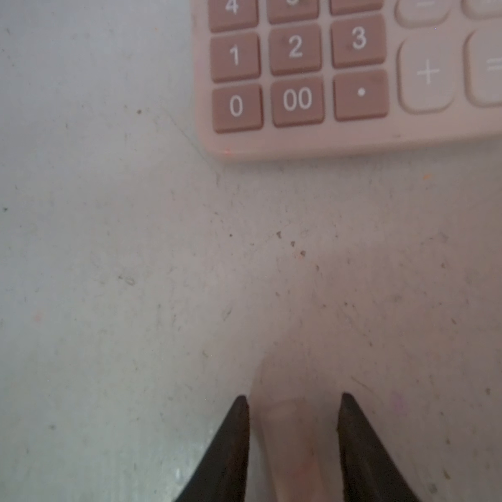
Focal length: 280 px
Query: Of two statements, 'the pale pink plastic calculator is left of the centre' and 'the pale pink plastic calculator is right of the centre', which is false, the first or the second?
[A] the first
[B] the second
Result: A
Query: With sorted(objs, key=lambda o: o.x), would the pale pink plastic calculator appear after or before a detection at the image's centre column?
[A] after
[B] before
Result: A
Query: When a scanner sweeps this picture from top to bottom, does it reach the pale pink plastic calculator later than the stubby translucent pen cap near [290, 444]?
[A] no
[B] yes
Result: A
